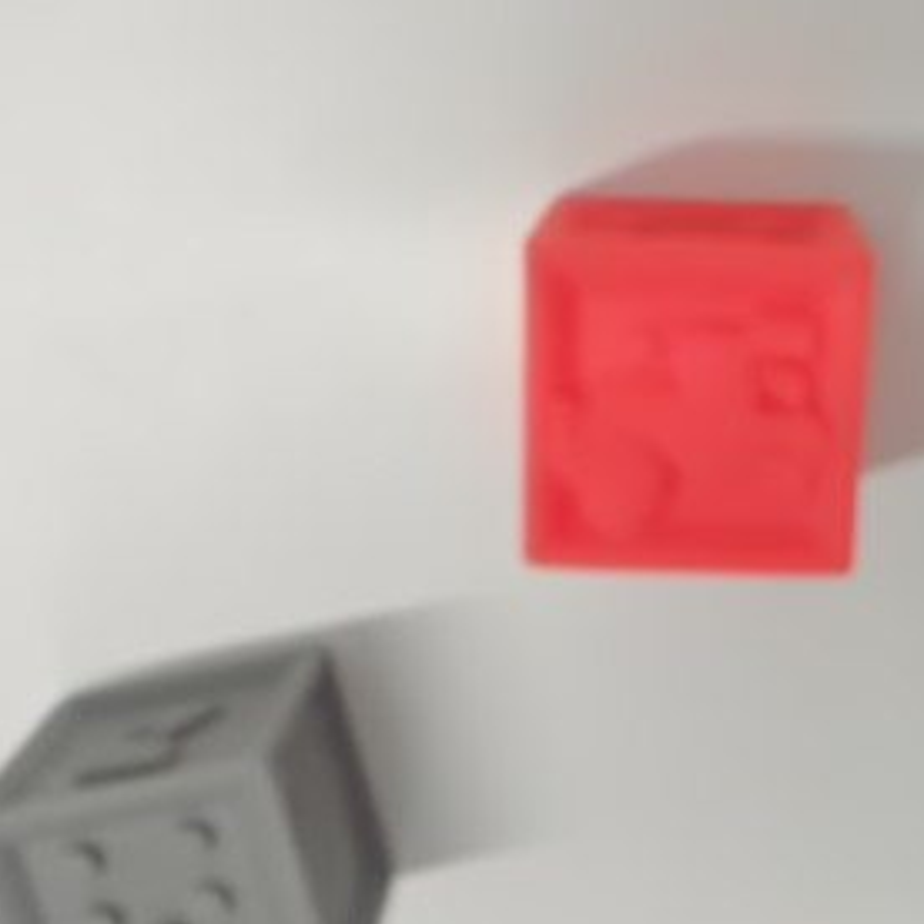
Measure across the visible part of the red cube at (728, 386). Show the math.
True size ≈ 5.2 cm
Opposite edges: (529, 380), (860, 390)
Size in the image = √((860 − 529)² + (390 − 380)²) = 331 px
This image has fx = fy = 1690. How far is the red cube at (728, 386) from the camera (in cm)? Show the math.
Depth = focal length × true size / size in the image = 1690 × 5.2 / 331 = 26.5 cm
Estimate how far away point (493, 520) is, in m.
0.326
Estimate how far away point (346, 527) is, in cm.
32.7
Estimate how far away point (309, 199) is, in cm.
30.9
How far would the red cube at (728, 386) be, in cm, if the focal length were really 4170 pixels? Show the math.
Depth = focal length × true size / size in the image = 4170 × 5.2 / 331 = 65.5 cm
